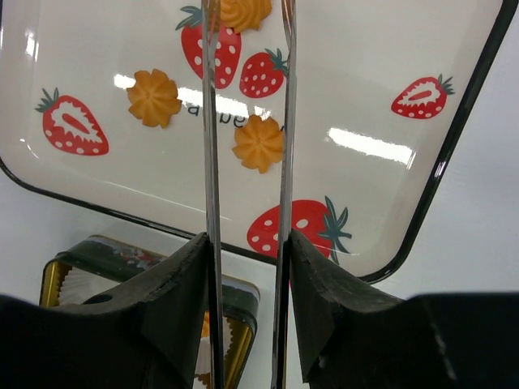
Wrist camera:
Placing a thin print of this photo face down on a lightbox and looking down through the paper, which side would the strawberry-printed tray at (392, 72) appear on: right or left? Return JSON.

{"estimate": "left"}

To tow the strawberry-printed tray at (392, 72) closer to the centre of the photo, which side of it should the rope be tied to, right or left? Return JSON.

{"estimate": "left"}

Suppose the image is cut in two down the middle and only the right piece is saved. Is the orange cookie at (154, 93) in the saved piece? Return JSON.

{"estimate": "no"}

